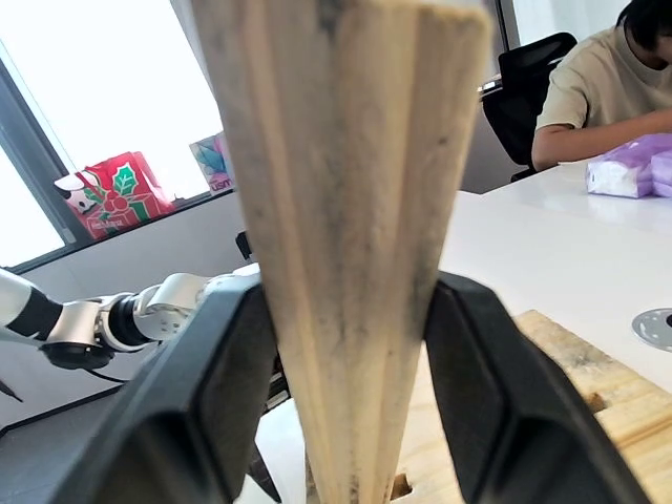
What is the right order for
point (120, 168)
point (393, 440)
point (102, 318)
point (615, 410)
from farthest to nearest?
point (120, 168)
point (102, 318)
point (615, 410)
point (393, 440)

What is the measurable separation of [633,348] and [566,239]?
0.769 ft

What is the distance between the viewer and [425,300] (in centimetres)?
8.1

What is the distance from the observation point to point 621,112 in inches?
31.26

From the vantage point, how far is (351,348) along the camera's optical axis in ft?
0.272

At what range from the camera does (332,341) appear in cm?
8.2

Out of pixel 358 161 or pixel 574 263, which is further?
pixel 574 263

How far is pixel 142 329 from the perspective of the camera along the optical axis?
358mm

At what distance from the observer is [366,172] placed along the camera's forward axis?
6.2 centimetres

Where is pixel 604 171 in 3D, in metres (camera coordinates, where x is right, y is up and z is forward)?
(0.428, 0.156, 0.516)

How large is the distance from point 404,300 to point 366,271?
14mm

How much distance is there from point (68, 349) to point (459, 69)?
484 mm

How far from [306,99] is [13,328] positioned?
1.603 feet

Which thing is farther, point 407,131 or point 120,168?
point 120,168

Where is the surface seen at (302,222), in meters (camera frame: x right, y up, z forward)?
(-0.008, 0.010, 0.067)

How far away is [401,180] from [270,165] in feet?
0.086

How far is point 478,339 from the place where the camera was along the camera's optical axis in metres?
0.063

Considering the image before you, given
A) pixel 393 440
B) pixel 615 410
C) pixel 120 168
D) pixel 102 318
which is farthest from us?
pixel 120 168

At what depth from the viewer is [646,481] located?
16.0 centimetres

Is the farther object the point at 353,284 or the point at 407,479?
the point at 407,479

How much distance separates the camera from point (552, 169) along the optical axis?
2.516 feet

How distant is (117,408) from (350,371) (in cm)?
5.3

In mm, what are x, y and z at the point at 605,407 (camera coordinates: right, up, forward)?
(165, -87, 198)
